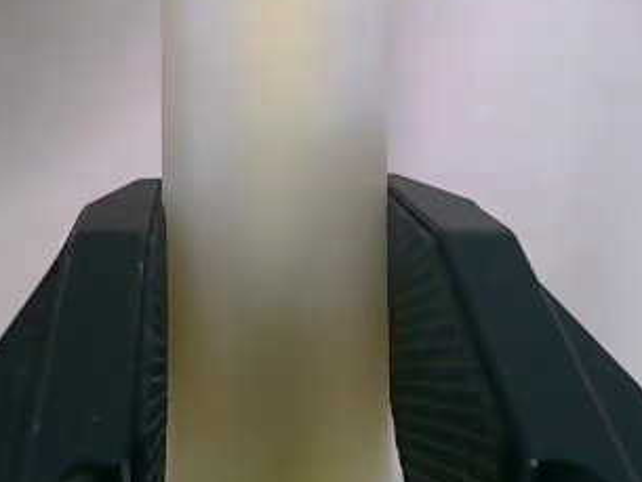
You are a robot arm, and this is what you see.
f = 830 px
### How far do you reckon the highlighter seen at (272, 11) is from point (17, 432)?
2 in

